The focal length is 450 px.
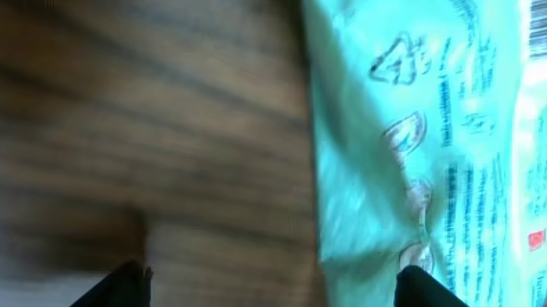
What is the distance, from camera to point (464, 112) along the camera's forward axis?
0.10 metres

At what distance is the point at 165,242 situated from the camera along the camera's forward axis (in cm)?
11.0

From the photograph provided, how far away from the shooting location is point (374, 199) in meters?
0.11

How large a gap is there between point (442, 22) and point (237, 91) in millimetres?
46

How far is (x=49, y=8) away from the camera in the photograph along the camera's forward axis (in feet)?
0.27

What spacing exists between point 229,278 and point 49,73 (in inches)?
2.65

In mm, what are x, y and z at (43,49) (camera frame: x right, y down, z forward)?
(-43, -20, 84)

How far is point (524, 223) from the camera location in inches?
4.58

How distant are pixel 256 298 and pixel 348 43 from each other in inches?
3.03

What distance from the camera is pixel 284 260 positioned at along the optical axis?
0.13 metres

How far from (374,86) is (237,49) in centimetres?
3.2

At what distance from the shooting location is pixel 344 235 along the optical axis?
0.11 m

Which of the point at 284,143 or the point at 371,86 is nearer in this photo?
the point at 371,86

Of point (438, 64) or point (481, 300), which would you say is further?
point (481, 300)

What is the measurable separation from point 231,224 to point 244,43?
0.150ft

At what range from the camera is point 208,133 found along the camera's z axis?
104 millimetres

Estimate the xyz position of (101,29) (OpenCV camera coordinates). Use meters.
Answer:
(-0.033, -0.024, 0.087)

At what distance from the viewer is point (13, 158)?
0.293 feet

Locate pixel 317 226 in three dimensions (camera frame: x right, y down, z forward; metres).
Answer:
(0.012, 0.020, 0.127)

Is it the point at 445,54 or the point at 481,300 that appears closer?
the point at 445,54
